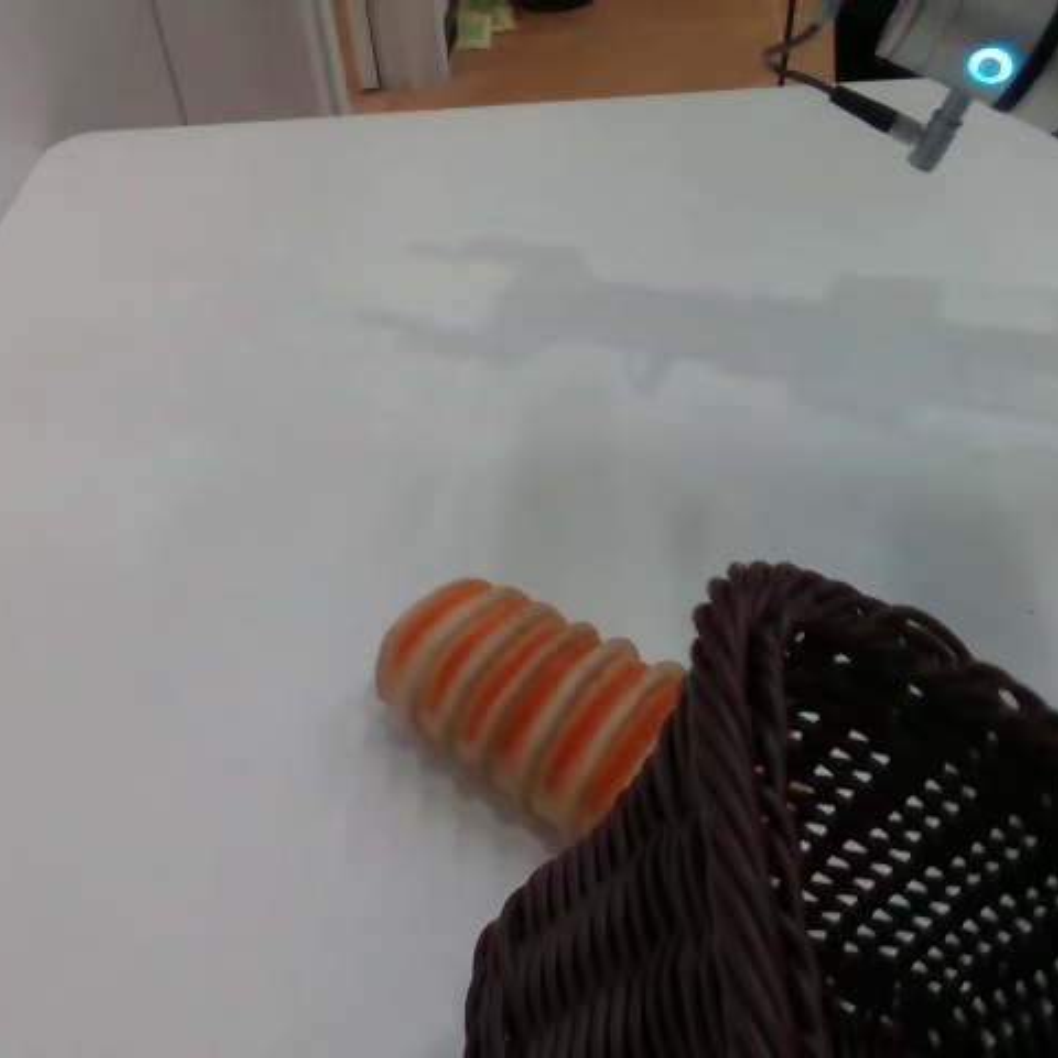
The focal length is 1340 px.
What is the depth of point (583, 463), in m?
0.63
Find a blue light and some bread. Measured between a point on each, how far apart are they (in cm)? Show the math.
Blue light: at (984, 67), depth ≈ 48.1 cm
Bread: at (525, 702), depth ≈ 45.6 cm
Offset across the image ≈ 27.7 cm
Depth offset = 48.1 - 45.6 = 2.5 cm
Straight-line distance = √(offset across the image² + depth offset²) = √(27.7² + 2.5²) = 27.8 cm
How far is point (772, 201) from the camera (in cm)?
77.5
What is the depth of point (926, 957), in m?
0.39
